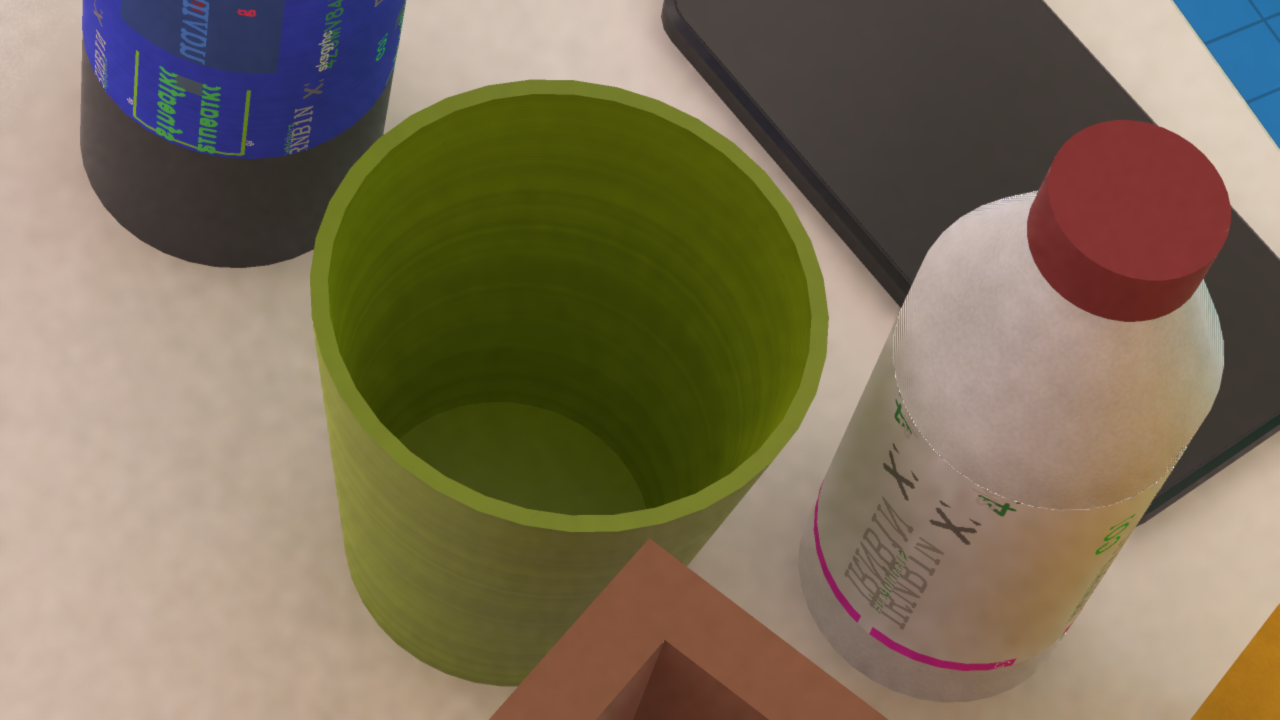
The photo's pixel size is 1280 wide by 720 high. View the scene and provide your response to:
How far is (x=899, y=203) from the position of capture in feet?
2.205

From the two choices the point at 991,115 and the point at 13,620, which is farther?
the point at 991,115

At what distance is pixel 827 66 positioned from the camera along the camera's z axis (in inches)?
27.02

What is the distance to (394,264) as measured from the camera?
586 mm

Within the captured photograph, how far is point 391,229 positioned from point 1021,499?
11.9 centimetres

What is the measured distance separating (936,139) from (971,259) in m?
0.137

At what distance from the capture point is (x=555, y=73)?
0.684 m

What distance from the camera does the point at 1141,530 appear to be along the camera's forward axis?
0.653m

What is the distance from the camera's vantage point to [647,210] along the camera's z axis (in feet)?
1.935

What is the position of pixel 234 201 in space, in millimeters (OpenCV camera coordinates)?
(-77, -30, 628)

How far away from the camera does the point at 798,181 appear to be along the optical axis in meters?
0.677

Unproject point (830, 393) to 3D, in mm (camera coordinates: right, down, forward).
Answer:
(38, 7, 657)

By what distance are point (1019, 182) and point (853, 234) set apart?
0.038 meters

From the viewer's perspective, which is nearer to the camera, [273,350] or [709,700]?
[709,700]

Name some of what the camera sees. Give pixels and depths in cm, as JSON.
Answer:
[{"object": "bottle", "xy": [1021, 417], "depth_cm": 54.2}]

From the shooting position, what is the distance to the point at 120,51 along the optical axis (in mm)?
601

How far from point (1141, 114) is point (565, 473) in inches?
5.99

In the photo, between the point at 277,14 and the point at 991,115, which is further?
the point at 991,115
